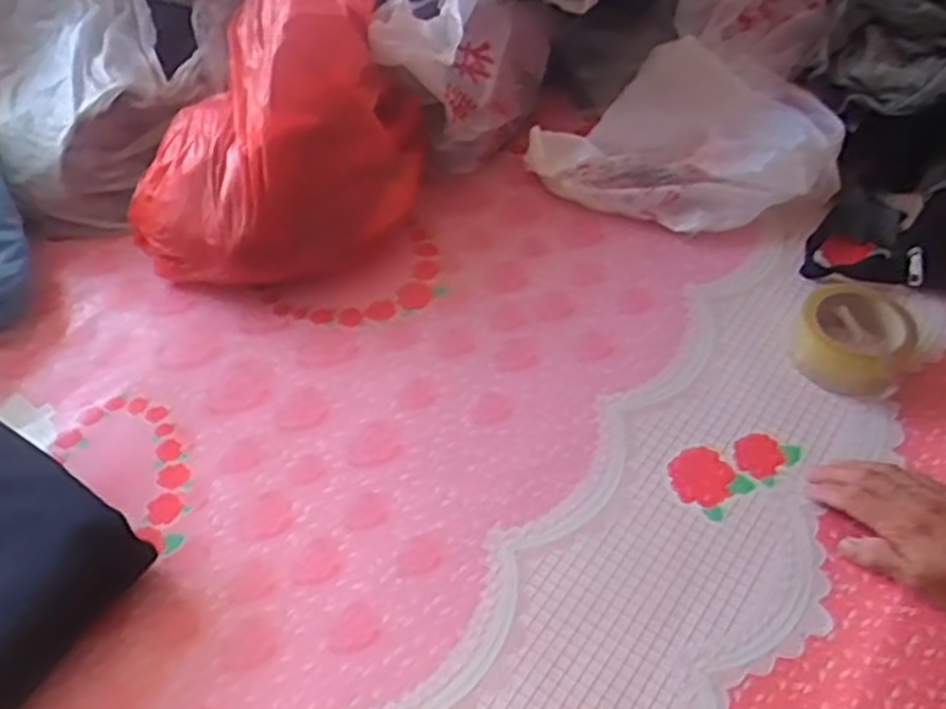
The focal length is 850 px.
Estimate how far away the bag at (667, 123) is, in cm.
94.2
